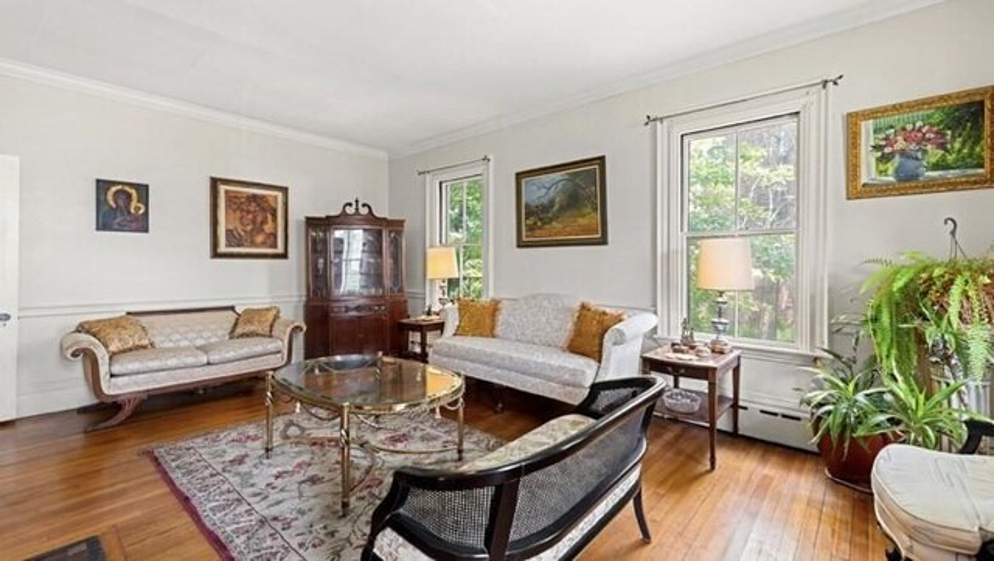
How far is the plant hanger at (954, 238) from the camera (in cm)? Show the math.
Endpoints: (950, 216), (958, 258)
Actual span ≈ 22.9 cm
Apparent span = √((958 − 950)² + (258 − 216)²) = 43 px
Focal length ≈ 450 px
Depth = focal length × actual span ÷ apparent span = 450 × 22.9 ÷ 43 = 239.7 cm
